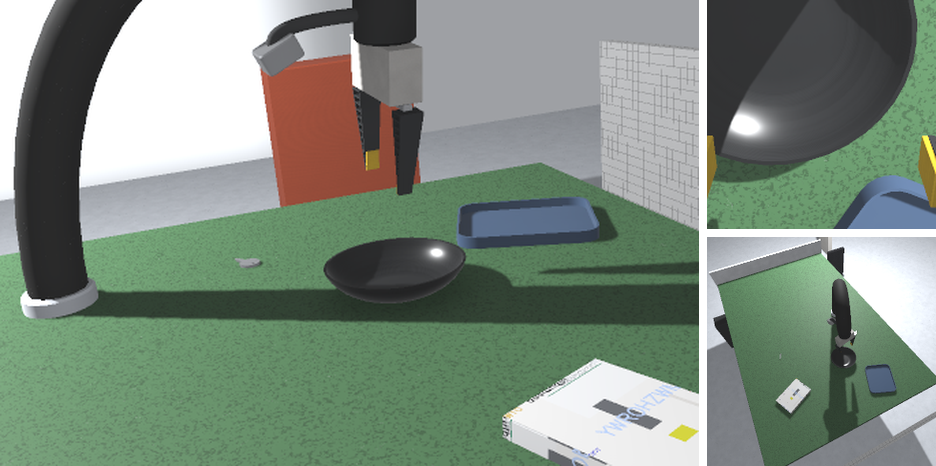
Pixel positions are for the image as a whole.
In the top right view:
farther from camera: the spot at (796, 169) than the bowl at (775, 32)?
yes
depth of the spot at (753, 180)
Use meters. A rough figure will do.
around 0.34 m
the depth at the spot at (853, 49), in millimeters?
around 287 mm
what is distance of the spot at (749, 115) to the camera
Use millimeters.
around 295 mm
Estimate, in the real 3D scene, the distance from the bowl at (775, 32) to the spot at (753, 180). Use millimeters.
around 121 mm
